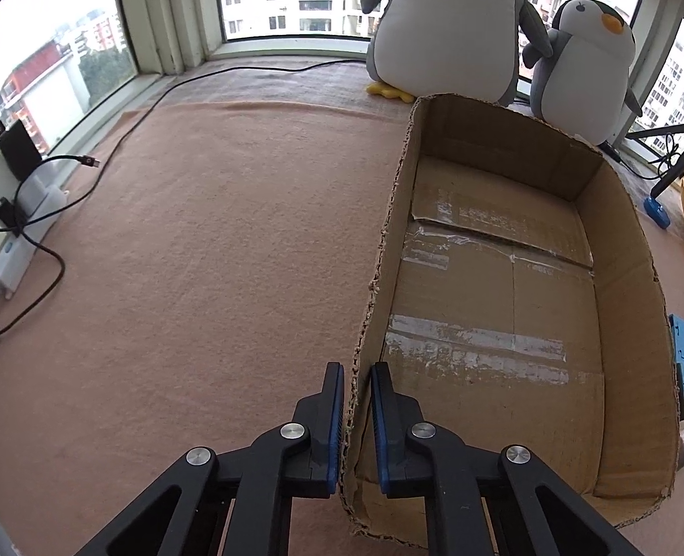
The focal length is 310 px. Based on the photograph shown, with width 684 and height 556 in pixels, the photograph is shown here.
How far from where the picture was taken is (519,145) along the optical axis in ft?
0.653

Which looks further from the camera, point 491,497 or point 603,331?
point 603,331

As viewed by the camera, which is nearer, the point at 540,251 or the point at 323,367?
the point at 323,367

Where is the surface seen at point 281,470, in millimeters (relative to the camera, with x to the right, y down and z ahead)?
(-15, 46, 63)

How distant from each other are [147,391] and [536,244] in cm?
27.4

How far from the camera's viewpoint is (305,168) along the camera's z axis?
0.232 meters

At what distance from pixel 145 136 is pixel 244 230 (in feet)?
0.742

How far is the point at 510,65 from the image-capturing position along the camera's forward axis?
23.8 centimetres

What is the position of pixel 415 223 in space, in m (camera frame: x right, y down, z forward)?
(0.048, -0.036, 0.196)

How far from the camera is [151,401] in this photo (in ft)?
0.463

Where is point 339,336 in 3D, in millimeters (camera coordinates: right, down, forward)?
(-2, 31, 163)

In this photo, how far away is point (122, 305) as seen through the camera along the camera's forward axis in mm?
171

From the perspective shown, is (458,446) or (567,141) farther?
(567,141)

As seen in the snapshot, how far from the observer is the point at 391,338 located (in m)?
0.157

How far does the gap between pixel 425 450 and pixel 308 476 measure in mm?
31

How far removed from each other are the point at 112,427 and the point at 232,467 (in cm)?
13.4

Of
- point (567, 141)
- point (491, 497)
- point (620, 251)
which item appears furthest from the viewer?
point (567, 141)

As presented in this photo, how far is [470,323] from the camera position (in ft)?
0.530

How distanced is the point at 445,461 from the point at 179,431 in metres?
0.140

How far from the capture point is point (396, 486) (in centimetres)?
6.3

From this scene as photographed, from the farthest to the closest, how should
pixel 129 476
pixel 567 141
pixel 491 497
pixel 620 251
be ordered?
pixel 567 141 → pixel 620 251 → pixel 129 476 → pixel 491 497

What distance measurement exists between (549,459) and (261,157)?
0.298 m

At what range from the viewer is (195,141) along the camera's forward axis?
0.259 metres
